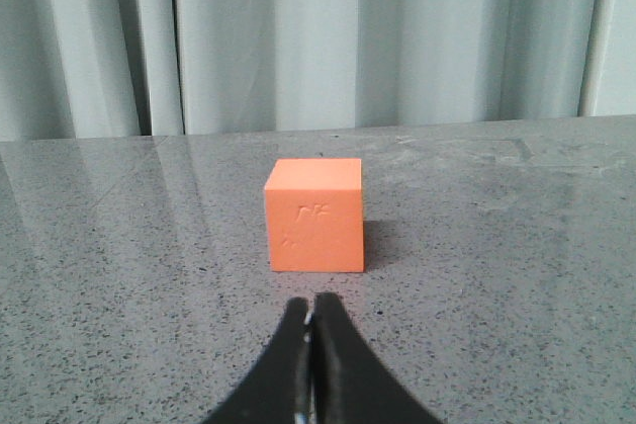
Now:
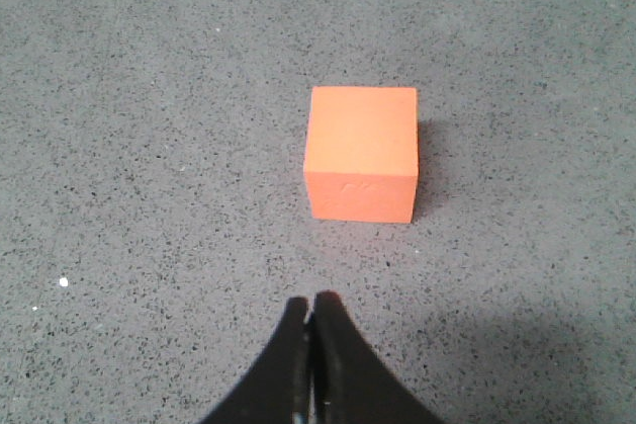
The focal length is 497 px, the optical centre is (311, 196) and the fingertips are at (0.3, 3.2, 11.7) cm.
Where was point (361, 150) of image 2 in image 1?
[314, 179]
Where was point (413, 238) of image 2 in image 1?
[365, 281]
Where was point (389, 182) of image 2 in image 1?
[339, 201]
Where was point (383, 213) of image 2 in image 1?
[336, 254]
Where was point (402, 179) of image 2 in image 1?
[350, 194]
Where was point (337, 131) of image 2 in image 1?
[295, 173]
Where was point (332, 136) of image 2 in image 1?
[290, 175]
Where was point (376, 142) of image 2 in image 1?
[327, 176]
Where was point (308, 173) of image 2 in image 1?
[267, 193]
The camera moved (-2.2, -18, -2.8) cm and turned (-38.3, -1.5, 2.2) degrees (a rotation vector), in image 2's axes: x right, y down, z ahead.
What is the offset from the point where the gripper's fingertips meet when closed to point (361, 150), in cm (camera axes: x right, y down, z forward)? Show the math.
In image 1: (314, 179)
Lens distortion: small
With the camera's turn undone = (314, 179) rotated by (38.3, 1.5, -2.2) degrees = (322, -225)
Shift in y = -225 - 150 = -375 px
Pixels from centre = -225 - 196 = -421 px
Depth = (focal length * move down - pixels from centre * move ahead) / shift = (497 * (-18) - (-421) * (-2.8)) / (-375) = (-8946 - 1178.8) / (-375) = -10124.8 / (-375) = 27.0 cm
Right of the camera = (x - centre x) * depth / focal length = (361 - 311) * 27.0 / 497 = 2.7 cm
Down from the camera = (y - centre y) * depth / focal length = (150 - 196) * 27.0 / 497 = -2.5 cm
From the fingertips = (right, down, depth) - fingertips = (2.7, -2.5, 27.0) - (0.3, 3.2, 11.7) = (2.4, -5.7, 15.3) cm
If I closed now, would that point be between the fingertips? no
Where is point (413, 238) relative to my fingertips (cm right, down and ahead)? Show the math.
In image 1: (365, 281)
Lens distortion: small
With the camera's turn undone = (365, 281) rotated by (38.3, 1.5, -2.2) degrees = (383, -78)
Shift in y = -78 - 238 = -316 px
Pixels from centre = -78 - 196 = -274 px
Depth = (focal length * move down - pixels from centre * move ahead) / shift = (497 * (-18) - (-274) * (-2.8)) / (-316) = (-8946 - 767.2) / (-316) = -9713.2 / (-316) = 30.7 cm
Right of the camera = (x - centre x) * depth / focal length = (413 - 311) * 30.7 / 497 = 6.3 cm
Down from the camera = (y - centre y) * depth / focal length = (238 - 196) * 30.7 / 497 = 2.6 cm
From the fingertips = (right, down, depth) - fingertips = (6.3, 2.6, 30.7) - (0.3, 3.2, 11.7) = (6.0, -0.6, 19.0) cm
If I closed now, would that point be between the fingertips? no
